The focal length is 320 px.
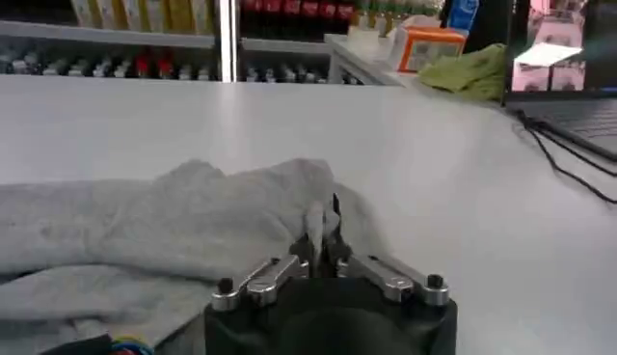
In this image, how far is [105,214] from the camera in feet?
0.743

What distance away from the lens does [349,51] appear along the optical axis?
89.0 cm

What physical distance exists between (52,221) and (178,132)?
171 millimetres

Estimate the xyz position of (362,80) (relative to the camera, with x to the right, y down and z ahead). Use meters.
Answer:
(0.140, -0.284, 0.882)

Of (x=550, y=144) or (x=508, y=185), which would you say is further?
(x=550, y=144)

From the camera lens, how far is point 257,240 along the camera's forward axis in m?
0.220

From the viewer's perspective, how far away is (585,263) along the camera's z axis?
255 millimetres

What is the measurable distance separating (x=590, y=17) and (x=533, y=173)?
0.475 meters

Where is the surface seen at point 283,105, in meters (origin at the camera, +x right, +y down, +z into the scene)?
(-0.042, -0.115, 0.474)

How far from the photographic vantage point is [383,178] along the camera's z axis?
13.04 inches

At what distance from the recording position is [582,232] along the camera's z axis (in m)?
0.291

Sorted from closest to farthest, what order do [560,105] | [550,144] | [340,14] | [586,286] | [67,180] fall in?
[586,286] → [67,180] → [550,144] → [560,105] → [340,14]

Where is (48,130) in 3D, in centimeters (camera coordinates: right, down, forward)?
(-27.8, -5.6, 33.3)

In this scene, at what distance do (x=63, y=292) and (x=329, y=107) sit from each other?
39.7cm

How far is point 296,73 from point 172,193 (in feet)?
3.949

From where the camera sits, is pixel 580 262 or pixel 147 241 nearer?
pixel 147 241

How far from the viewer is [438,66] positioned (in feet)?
2.103

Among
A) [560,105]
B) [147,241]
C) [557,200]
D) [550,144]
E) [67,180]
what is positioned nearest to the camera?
[147,241]

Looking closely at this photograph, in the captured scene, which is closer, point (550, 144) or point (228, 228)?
point (228, 228)

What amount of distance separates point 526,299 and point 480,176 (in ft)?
0.570

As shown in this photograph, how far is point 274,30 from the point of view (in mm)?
1221

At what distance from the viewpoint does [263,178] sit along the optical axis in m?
0.268

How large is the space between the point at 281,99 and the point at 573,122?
485mm
